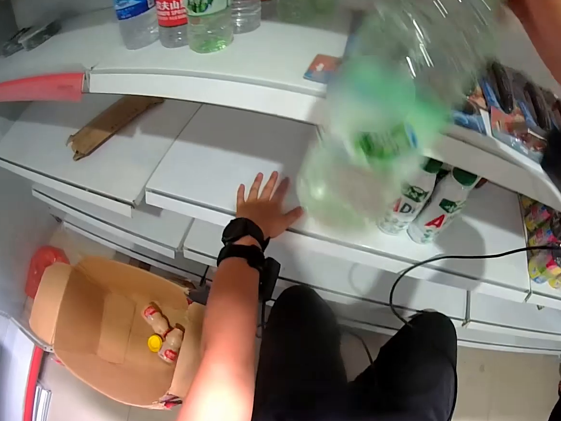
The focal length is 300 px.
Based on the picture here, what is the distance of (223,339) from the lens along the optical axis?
309 mm

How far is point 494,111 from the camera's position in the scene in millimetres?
294

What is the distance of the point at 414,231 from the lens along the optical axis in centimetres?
52.0

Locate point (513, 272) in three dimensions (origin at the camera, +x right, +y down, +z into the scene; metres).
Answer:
(0.502, 0.131, 0.482)

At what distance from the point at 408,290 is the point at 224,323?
1.981 ft

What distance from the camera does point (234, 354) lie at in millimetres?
303

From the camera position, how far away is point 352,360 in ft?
5.23

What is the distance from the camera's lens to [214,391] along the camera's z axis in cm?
26.8

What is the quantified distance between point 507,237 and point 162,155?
0.83 meters

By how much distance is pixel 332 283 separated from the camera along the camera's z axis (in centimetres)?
78.9

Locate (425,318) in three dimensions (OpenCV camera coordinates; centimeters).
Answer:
(40.1, 30.4, 72.0)

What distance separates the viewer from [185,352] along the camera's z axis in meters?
0.48

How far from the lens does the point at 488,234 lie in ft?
1.75

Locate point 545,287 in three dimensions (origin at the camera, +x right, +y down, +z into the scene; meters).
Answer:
(0.613, 0.176, 0.464)
